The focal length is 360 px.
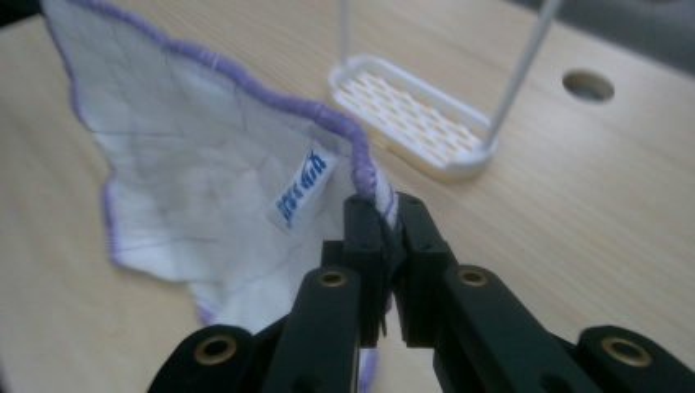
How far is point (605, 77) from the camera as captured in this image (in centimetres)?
36.7

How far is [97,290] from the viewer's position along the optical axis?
25.0 cm

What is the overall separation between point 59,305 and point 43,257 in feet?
0.151

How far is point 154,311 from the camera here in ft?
0.791

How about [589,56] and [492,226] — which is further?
[589,56]

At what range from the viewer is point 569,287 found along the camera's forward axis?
24.4cm

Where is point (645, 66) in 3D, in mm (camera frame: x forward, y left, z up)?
(376, -317, 139)

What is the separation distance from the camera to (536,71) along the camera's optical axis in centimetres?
37.4

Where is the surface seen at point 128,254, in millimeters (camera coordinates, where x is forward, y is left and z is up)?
(254, 156, -42)

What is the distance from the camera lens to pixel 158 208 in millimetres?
247

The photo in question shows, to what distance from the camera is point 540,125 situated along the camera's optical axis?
1.083 ft

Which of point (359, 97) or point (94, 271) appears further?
point (359, 97)

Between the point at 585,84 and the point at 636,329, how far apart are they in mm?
249

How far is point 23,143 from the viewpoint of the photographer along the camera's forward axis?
1.079 feet

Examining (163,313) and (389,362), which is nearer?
(389,362)

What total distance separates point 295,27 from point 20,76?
304mm

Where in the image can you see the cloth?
(204, 164)

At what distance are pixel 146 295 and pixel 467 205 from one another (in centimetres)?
24.6
